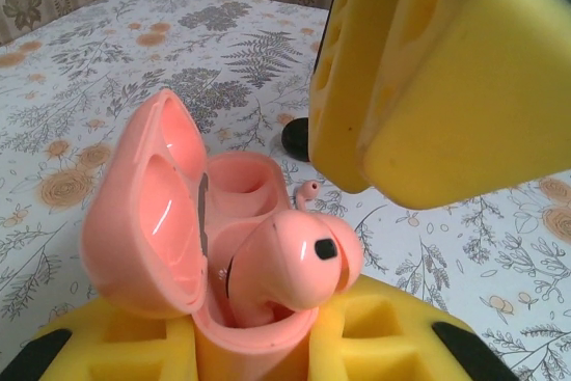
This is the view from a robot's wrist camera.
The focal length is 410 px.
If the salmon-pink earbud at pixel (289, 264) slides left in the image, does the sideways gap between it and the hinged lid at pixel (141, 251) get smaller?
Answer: yes
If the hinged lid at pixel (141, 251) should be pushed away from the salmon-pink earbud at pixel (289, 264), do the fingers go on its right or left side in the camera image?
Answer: right
